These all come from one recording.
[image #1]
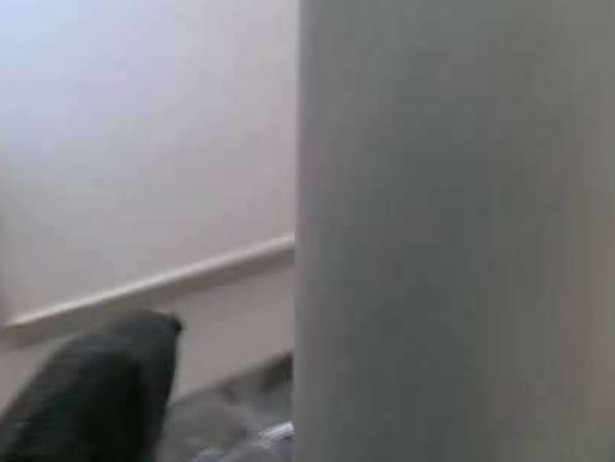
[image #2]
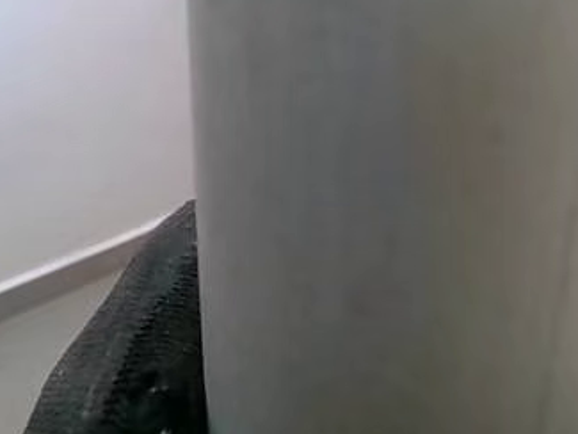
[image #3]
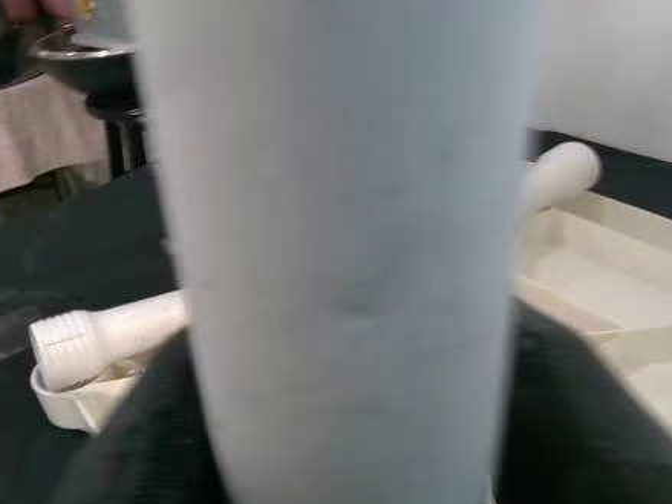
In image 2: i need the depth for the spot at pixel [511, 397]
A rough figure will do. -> 0.06 m.
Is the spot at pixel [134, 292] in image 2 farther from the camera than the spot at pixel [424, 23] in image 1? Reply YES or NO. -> YES.
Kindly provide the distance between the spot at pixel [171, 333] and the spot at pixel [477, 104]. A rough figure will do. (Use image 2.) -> 0.03 m.
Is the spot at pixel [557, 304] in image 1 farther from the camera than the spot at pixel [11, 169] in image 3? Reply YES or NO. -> NO.
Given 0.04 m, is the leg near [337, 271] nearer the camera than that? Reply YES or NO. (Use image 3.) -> NO.
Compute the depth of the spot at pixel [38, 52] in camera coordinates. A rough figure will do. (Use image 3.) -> 0.94 m.
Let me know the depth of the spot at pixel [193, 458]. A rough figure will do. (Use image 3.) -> 0.06 m.
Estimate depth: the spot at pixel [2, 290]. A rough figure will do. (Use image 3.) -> 0.54 m.
